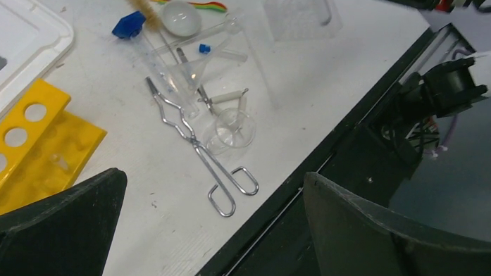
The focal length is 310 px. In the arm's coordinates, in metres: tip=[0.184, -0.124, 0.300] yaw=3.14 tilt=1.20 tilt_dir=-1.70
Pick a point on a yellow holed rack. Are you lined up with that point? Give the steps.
Yellow holed rack: at (22, 147)
Spot straight below the gripper: (152, 213)
Offset right in the image: about -0.144 m
Offset up in the image: about 0.057 m
Image right, in the arm's axes = (cos(yaw), sin(yaw)) = (cos(3.14), sin(3.14)) = (-1.000, 0.002)
Image up, in the arm's axes = (-sin(yaw), cos(yaw)) = (-0.002, -1.000)
Move = offset right * image right + offset up * image up = -0.144 * (-1.000, 0.002) + 0.057 * (-0.002, -1.000) = (0.144, -0.057) m
Goal = tip + move = (0.184, -0.124) + (0.144, -0.057) = (0.328, -0.181) m
Length of the move = sqrt(0.144^2 + (-0.057)^2) = 0.155 m
Lined up (within 0.02 m)? 0.155 >= 0.02, so no
